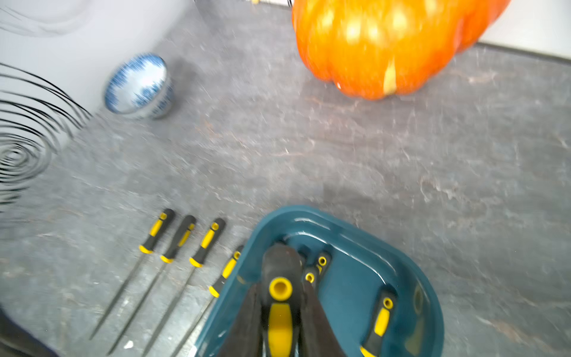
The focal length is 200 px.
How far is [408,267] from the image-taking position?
0.532ft

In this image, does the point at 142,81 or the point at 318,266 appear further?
the point at 142,81

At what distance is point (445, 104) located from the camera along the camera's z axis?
0.897ft

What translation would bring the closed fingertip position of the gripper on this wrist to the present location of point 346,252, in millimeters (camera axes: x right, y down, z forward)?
(76, 28, 131)

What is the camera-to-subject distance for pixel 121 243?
29.7 cm

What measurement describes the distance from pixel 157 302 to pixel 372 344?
25.4cm

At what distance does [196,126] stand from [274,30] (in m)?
0.238

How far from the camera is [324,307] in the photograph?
214 mm

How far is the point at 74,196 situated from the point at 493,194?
2.011 feet

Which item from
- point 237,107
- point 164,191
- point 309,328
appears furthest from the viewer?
point 237,107

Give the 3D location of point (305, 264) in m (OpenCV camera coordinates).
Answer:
(0.029, 0.091, 0.226)

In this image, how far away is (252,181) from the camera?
290mm

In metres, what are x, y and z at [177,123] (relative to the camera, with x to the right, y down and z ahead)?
(-0.183, -0.091, 0.360)

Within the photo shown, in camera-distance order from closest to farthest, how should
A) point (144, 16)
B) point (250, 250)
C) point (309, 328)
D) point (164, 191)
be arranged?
point (309, 328), point (250, 250), point (164, 191), point (144, 16)

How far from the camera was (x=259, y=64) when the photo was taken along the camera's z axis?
14.65 inches

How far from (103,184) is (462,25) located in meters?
0.523

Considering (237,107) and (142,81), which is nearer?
(237,107)

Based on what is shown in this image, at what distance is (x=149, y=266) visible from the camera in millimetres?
275

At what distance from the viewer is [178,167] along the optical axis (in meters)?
0.325

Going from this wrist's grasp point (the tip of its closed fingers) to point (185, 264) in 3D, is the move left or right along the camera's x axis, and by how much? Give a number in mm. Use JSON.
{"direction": "left", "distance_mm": 127}

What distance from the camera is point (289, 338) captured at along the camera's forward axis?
70 mm

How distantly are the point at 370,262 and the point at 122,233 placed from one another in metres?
0.347

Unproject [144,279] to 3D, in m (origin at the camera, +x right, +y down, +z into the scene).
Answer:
(-0.183, 0.129, 0.270)

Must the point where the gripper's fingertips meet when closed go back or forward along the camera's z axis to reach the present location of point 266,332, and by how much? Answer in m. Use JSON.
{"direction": "back", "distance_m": 0.022}

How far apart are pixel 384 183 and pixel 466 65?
0.693ft

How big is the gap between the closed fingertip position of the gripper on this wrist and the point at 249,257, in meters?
0.105

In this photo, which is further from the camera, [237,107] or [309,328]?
[237,107]
